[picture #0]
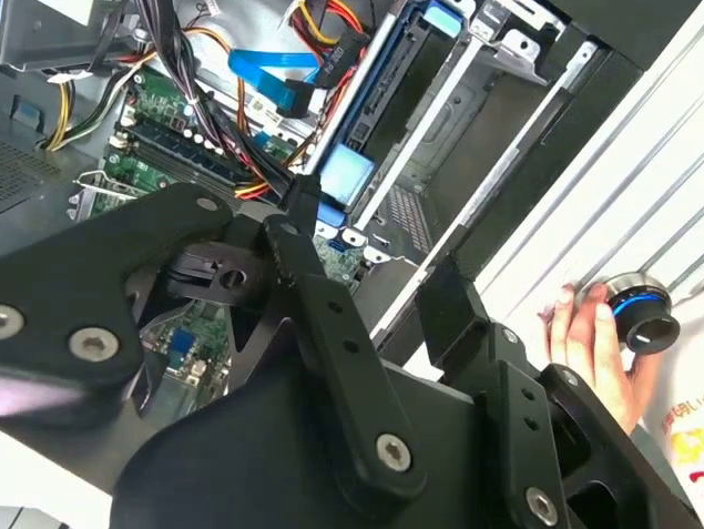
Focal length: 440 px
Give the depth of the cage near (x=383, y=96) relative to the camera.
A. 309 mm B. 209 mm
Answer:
B
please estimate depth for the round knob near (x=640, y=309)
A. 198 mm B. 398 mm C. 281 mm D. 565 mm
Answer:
B
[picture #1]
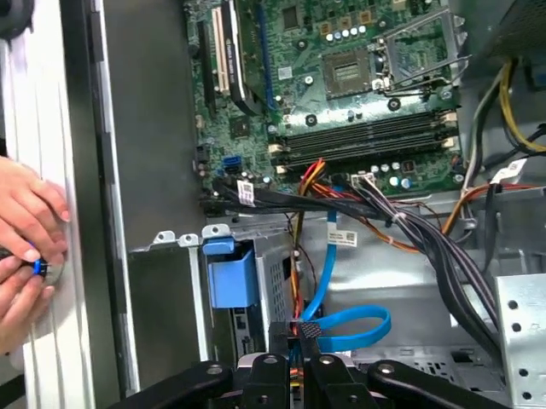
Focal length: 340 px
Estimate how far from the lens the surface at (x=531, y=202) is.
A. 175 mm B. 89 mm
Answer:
A
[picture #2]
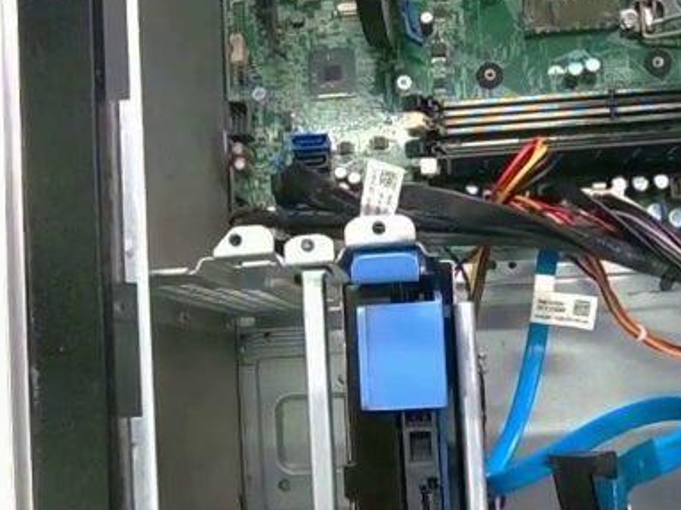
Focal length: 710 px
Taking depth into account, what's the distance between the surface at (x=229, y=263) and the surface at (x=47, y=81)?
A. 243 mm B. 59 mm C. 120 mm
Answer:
B
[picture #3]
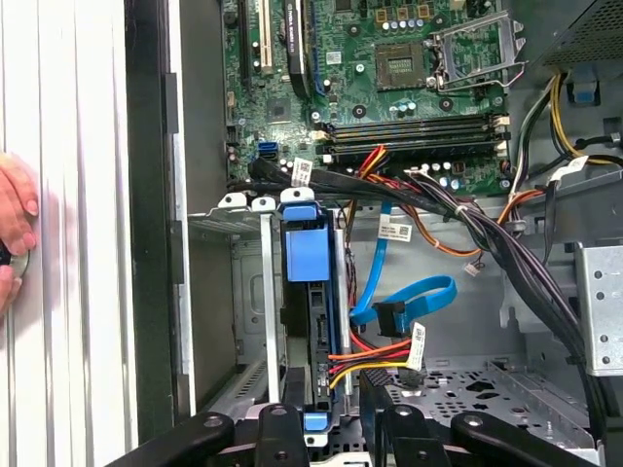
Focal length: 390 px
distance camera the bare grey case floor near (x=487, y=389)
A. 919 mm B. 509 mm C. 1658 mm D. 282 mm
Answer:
D
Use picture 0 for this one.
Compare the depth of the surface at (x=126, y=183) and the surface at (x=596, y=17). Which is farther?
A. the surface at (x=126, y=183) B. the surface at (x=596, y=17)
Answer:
A
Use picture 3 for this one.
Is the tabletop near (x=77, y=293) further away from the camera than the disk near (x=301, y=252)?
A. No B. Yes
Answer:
B
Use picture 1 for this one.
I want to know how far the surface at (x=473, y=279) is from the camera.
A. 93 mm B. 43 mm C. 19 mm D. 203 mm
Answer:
D
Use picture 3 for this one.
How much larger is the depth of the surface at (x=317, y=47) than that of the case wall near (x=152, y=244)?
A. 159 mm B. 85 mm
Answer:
A
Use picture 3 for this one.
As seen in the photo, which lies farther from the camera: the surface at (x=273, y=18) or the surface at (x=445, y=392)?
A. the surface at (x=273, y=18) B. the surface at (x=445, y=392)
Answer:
A
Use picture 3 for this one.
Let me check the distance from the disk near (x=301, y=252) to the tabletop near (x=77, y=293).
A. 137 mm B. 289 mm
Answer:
B
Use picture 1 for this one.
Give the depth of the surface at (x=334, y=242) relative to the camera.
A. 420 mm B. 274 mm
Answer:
B
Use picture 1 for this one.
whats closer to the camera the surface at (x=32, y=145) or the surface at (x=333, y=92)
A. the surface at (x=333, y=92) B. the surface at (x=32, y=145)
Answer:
A
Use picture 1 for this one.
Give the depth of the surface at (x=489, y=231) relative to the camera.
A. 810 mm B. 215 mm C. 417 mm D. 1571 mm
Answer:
B
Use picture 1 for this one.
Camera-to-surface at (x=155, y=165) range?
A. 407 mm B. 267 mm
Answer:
B
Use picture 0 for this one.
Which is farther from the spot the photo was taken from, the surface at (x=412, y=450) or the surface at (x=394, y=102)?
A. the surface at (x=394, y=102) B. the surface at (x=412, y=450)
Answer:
A
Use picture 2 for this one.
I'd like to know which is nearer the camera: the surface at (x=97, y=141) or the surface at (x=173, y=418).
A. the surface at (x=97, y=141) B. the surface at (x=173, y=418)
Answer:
A
